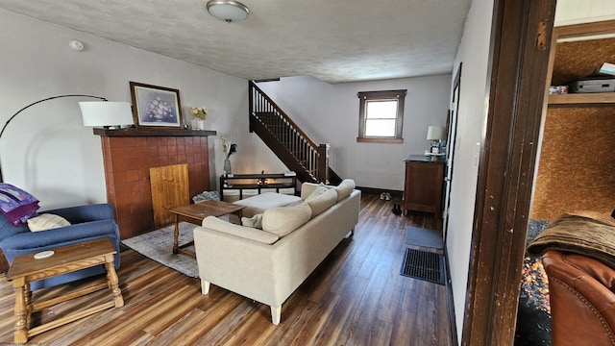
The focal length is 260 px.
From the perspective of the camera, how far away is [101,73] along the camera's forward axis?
3201mm

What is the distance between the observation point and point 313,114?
6.30 metres

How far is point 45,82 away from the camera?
2762 millimetres

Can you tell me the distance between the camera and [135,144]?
3461 mm

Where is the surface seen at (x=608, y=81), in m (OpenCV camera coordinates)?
(1.54, -0.47, 1.32)

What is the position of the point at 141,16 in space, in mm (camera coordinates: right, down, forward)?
(-1623, -1528, 2520)

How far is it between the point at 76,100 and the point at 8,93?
0.54 meters

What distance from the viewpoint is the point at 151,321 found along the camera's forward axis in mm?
1933

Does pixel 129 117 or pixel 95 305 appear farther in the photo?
pixel 129 117

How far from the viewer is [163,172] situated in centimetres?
385

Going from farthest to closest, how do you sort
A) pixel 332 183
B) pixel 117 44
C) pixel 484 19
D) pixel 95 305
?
pixel 332 183
pixel 117 44
pixel 95 305
pixel 484 19

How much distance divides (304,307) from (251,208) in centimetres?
155

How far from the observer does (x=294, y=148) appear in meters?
5.60

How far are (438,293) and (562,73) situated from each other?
1855 mm

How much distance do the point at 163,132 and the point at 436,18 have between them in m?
3.67

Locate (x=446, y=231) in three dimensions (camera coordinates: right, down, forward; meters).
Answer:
(1.65, 0.69, 3.06)

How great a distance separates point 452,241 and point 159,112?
4.14 m

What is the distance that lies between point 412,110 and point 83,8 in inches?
204

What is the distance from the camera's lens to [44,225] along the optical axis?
2.24 m

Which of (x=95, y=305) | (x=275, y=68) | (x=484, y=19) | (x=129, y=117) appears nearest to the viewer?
(x=484, y=19)

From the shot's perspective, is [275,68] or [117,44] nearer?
[117,44]

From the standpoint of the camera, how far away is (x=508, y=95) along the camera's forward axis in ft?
3.36

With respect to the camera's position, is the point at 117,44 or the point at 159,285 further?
the point at 117,44
